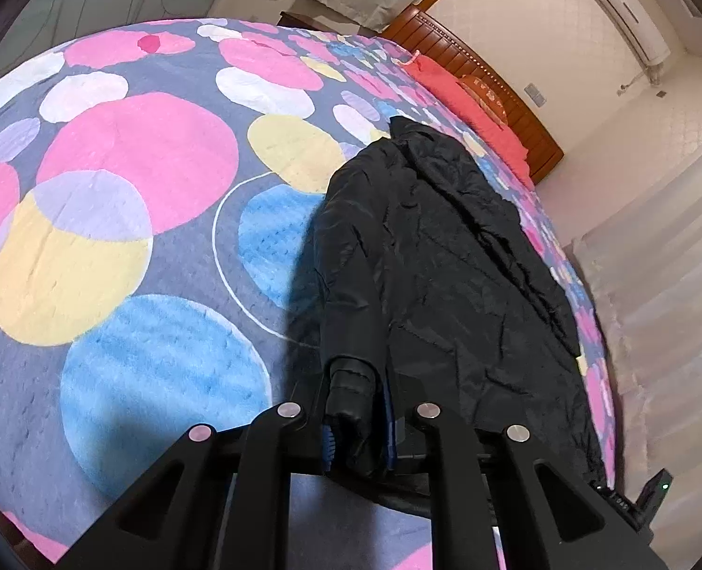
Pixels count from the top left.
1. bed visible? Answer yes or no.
Yes
